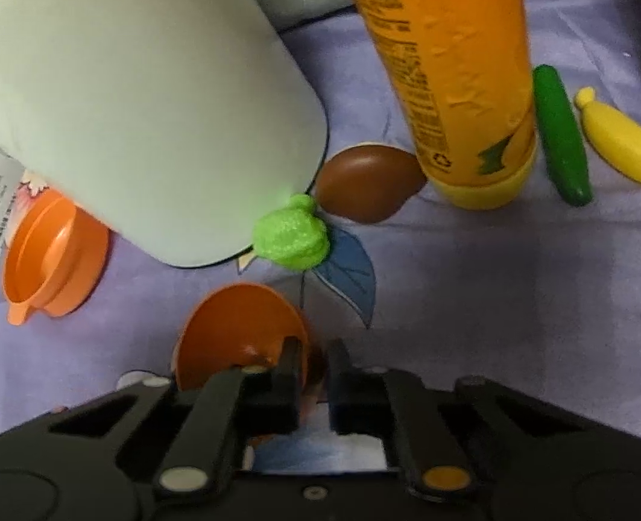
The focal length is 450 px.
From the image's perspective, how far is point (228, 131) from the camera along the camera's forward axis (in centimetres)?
18.7

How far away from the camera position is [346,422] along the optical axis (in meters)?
0.096

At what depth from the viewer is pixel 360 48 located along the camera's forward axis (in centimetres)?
25.3

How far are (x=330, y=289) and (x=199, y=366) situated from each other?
0.070m

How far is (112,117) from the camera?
154 millimetres

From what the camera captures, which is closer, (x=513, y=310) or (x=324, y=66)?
(x=513, y=310)

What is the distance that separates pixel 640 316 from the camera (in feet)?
0.472

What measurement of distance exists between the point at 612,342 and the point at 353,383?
0.381ft

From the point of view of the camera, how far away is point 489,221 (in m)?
0.188

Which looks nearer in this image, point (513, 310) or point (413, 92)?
point (413, 92)

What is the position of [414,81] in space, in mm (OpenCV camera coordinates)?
(30, -56, 130)

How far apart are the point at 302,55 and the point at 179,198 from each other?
0.447 feet

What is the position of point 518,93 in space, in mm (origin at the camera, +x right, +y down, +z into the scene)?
(67, -56, 134)

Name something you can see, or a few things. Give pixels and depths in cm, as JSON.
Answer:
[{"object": "banana", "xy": [635, 150], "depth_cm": 15.5}, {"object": "cucumber", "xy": [562, 144], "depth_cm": 17.5}]

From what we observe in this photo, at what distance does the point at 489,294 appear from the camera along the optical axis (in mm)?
175

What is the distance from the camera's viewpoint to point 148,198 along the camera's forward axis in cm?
19.5

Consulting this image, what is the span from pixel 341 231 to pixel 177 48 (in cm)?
11.2

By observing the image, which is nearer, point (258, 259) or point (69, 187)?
point (69, 187)
